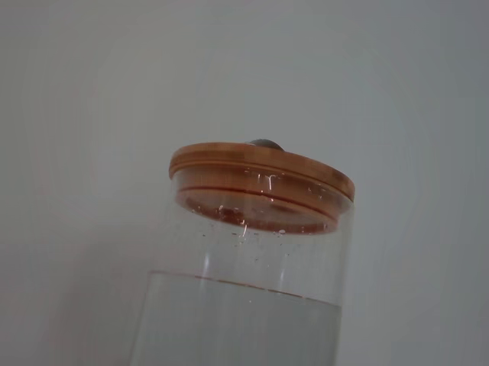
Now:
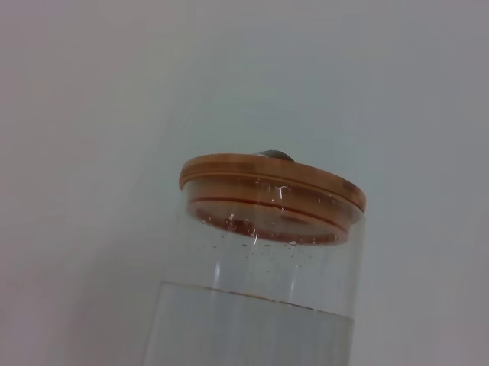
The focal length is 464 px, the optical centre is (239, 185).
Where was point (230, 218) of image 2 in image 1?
[219, 207]
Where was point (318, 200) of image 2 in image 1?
[308, 189]
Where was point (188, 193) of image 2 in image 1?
[178, 182]
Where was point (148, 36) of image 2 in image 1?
[137, 23]
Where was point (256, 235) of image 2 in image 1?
[245, 225]
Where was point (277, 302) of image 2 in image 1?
[266, 290]
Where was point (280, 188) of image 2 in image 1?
[269, 177]
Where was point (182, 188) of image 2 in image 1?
[171, 177]
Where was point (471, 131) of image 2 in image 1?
[459, 122]
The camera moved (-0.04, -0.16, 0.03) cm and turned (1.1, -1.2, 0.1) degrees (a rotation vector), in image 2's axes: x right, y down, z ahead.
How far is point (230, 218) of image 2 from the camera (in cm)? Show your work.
Match in image 1: (219, 207)
Lens distortion: small
With the camera's turn undone = (219, 207) rotated by (-1.1, 1.2, -0.1) degrees = (229, 216)
Parallax in y = 216 − 218 = -2 px, too small to triangulate
Depth by eye ≈ 35.5 cm
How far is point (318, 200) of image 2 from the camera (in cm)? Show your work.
Match in image 1: (308, 189)
Lens distortion: small
With the camera's turn undone = (308, 189) rotated by (-1.1, 1.2, -0.1) degrees = (318, 198)
Parallax in y = 198 − 200 = -2 px, too small to triangulate
Depth by eye ≈ 32.8 cm
